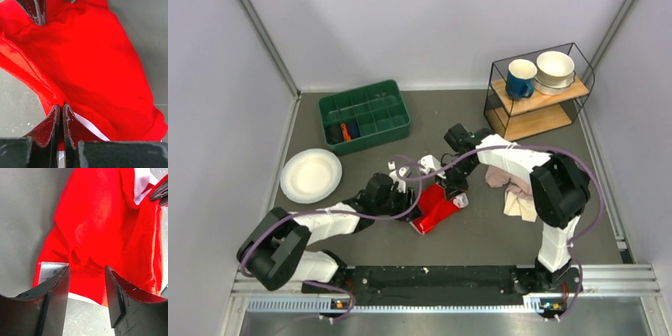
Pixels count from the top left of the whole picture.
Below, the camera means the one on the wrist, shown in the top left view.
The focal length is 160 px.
Question: Measure the underwear @ [86, 64] to pixel [10, 88], straight line. I need it in inches.
Answer: Looks like 4.5 inches.

Question: Between pixel [147, 9] and pixel [102, 59], how far is it in inches?
Answer: roughly 2.7 inches

Question: How far does the camera sit from pixel [142, 0] in inches?
Answer: The camera is 6.7 inches from pixel [142, 0].

Question: what is distance of pixel [147, 9] to the camera
I need it in inches.
Answer: It's about 6.8 inches away.

Question: depth from camera for the underwear @ [86, 64]
I need it in inches.
Answer: That's 6.9 inches.

Question: Let me know the depth of pixel [66, 55]. I need it in inches.
Answer: About 6.8 inches from the camera.

Question: Say which is more distant from the camera: pixel [102, 59] or pixel [10, 88].
Answer: Pixel [10, 88] is further away.

Question: Depth of pixel [128, 29] from the viewer in inches?
Answer: Close to 7.0 inches.

